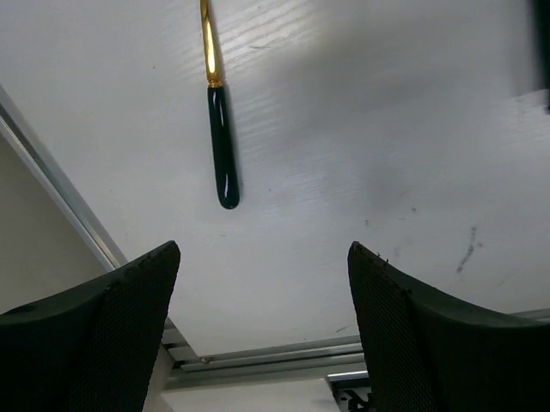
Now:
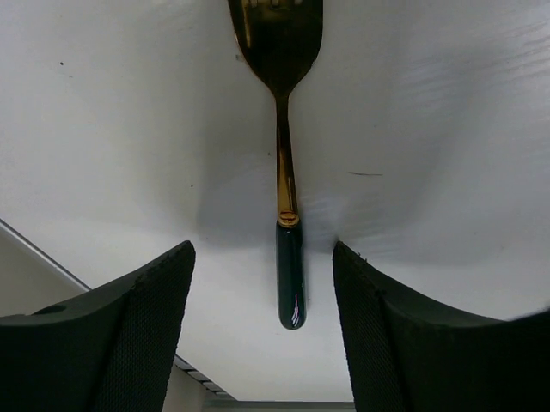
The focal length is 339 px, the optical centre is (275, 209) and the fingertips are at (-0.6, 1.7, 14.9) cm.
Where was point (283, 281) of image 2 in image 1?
[216, 154]
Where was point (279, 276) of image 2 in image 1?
[213, 147]
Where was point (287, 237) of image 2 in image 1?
[215, 101]
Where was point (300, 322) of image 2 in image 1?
[235, 202]
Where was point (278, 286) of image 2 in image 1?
[215, 160]
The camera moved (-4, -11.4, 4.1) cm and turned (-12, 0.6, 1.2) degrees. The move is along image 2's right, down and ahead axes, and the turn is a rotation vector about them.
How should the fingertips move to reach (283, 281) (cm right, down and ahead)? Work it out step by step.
Match in image 1: (216, 154)
Lens distortion: small
With the camera's turn undone = (216, 154) rotated by (12, -0.6, -1.2) degrees = (207, 79)
Parallax in y = 79 - 281 = -202 px
Pixels from centre = 79 - 209 = -130 px
Depth = (focal length * move down - pixels from centre * move ahead) / parallax = (339 * (-11.4) - (-130) * 4.1) / (-202) = (-3864.6 - (-533)) / (-202) = -3331.6 / (-202) = 16.5 cm
Right of the camera = (x - centre x) * depth / focal length = (283 - 275) * 16.5 / 339 = 0.4 cm
Down from the camera = (y - centre y) * depth / focal length = (281 - 209) * 16.5 / 339 = 3.5 cm
From the fingertips = (right, down, depth) - fingertips = (0.4, 3.5, 16.5) - (-0.6, 1.7, 14.9) = (1.0, 1.8, 1.6) cm
If I closed now, would that point be between the fingertips? no
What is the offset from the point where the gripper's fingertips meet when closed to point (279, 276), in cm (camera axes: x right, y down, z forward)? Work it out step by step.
Match in image 1: (213, 147)
Lens distortion: small
With the camera's turn undone = (213, 147) rotated by (12, -0.6, -1.2) degrees = (203, 71)
Parallax in y = 71 - 276 = -205 px
Pixels from centre = 71 - 209 = -138 px
Depth = (focal length * move down - pixels from centre * move ahead) / parallax = (339 * (-11.4) - (-138) * 4.1) / (-205) = (-3864.6 - (-565.8)) / (-205) = -3298.8 / (-205) = 16.1 cm
Right of the camera = (x - centre x) * depth / focal length = (279 - 275) * 16.1 / 339 = 0.2 cm
Down from the camera = (y - centre y) * depth / focal length = (276 - 209) * 16.1 / 339 = 3.2 cm
From the fingertips = (right, down, depth) - fingertips = (0.2, 3.2, 16.1) - (-0.6, 1.7, 14.9) = (0.8, 1.5, 1.2) cm
If I closed now, would that point be between the fingertips? maybe
